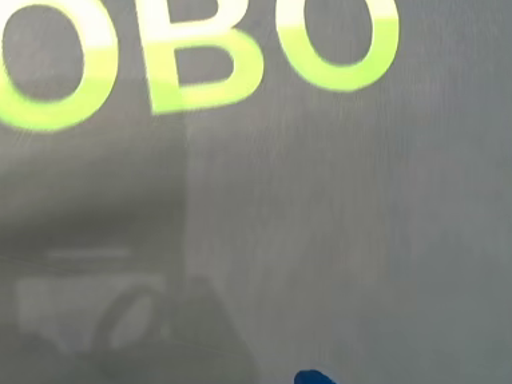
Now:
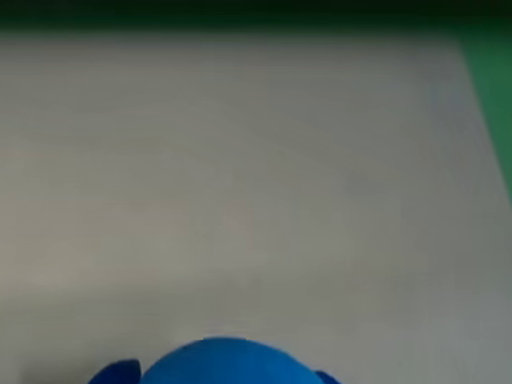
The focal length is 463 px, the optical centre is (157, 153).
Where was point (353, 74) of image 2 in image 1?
out of view
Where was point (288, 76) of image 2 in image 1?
out of view
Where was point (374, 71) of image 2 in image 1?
out of view
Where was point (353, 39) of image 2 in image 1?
out of view
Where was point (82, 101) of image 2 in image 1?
out of view
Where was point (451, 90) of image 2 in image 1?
out of view
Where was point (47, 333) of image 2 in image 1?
out of view
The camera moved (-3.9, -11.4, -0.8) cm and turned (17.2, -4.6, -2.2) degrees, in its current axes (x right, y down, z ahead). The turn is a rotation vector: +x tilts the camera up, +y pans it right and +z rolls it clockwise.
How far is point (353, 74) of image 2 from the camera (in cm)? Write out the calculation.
Match in image 1: out of view, so can't triangulate
Estimated depth: about 25.0 cm
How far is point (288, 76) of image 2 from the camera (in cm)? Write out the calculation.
Match in image 1: out of view, so can't triangulate
Estimated depth: about 24.5 cm
